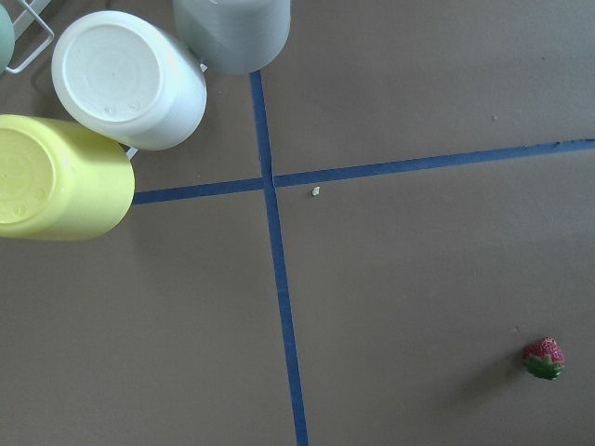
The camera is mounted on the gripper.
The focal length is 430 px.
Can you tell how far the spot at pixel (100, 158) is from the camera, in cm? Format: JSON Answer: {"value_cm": 23.4}
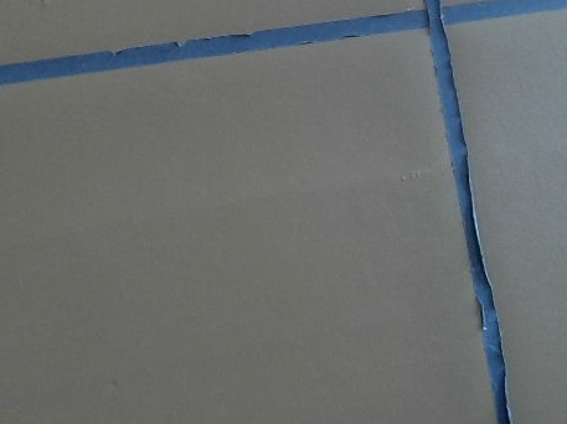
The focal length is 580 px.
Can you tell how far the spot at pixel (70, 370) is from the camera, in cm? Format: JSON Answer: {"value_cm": 28.5}
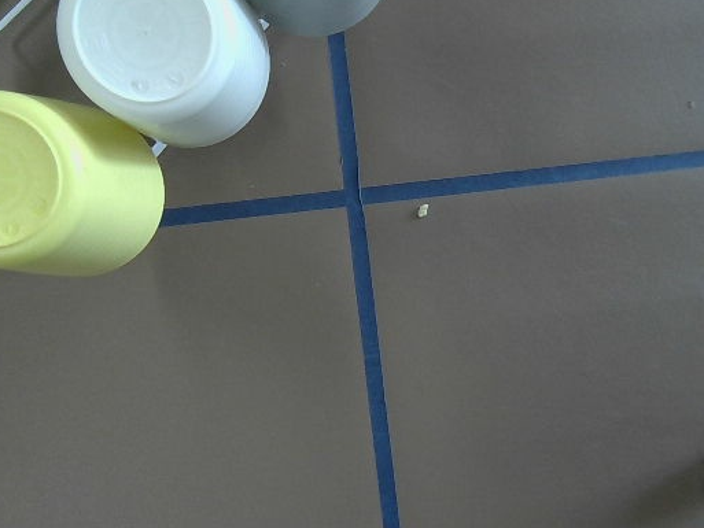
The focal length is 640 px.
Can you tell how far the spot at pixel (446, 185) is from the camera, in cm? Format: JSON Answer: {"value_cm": 36.8}
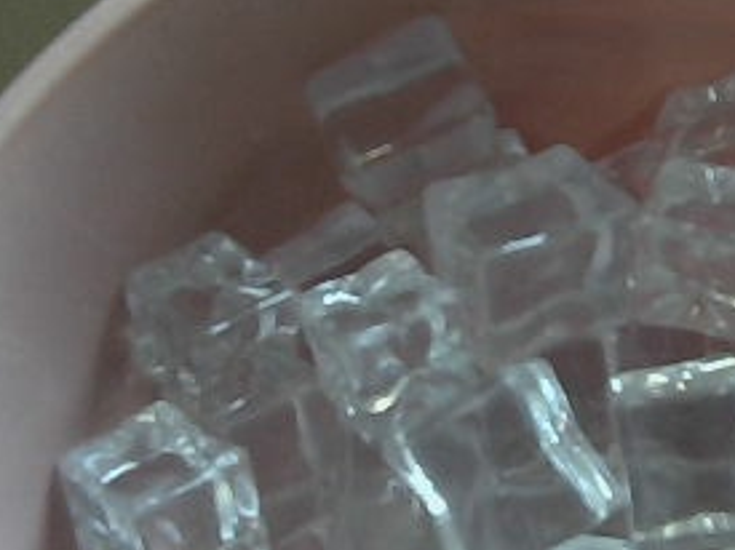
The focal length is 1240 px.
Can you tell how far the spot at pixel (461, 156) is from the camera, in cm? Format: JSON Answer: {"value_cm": 17.6}
